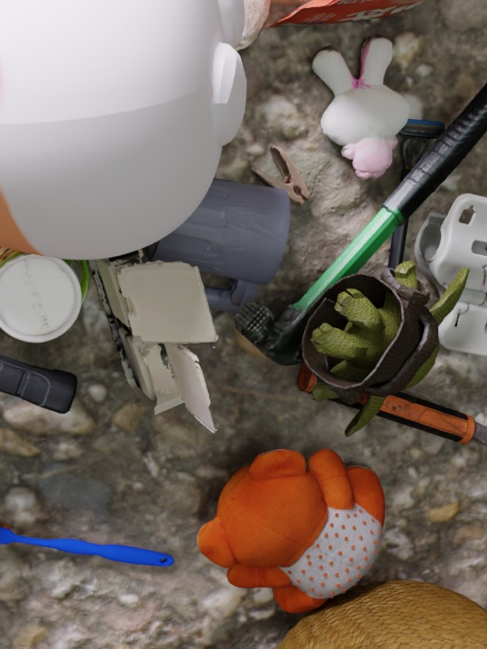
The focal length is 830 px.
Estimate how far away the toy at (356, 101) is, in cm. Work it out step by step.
Edge pixels: (335, 49), (368, 179)
True span ≈ 11.7 cm
Apparent span = √((368 - 335)² + (179 - 49)²) = 134 px
Depth = focal length · true span / apparent span = 830 · 11.7 / 134 = 72.5 cm
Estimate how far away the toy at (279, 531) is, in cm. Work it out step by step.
Edge pixels: (197, 535), (381, 535)
True span ≈ 17.2 cm
Apparent span = 381 - 197 = 184 px
Depth = focal length · true span / apparent span = 830 · 17.2 / 184 = 77.6 cm
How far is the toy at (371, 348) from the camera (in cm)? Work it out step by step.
Edge pixels: (312, 394), (466, 269)
True span ≈ 16.8 cm
Apparent span = √((466 - 312)² + (394 - 269)²) = 198 px
Depth = focal length · true span / apparent span = 830 · 16.8 / 198 = 70.4 cm
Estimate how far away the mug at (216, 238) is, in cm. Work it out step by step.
Edge pixels: (146, 257), (289, 201)
True span ≈ 13.3 cm
Apparent span = √((289 - 146)² + (257 - 201)²) = 154 px
Depth = focal length · true span / apparent span = 830 · 13.3 / 154 = 71.7 cm
